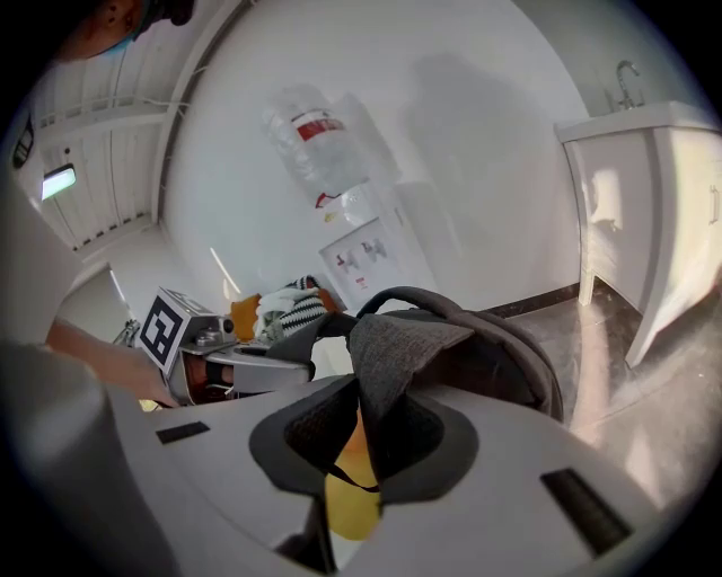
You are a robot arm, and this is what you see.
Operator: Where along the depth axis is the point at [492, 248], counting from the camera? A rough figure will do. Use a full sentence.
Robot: The range from the camera to the point at [492, 248] is 0.61 metres.
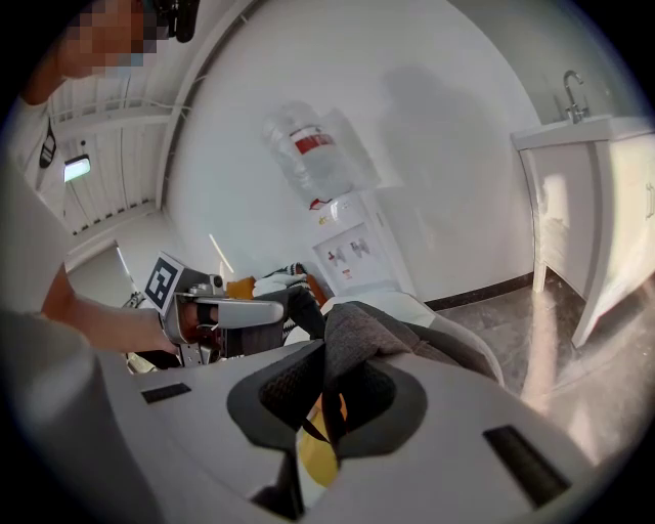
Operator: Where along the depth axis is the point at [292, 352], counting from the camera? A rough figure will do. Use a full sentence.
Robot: The range from the camera to the point at [292, 352] is 0.08 metres.
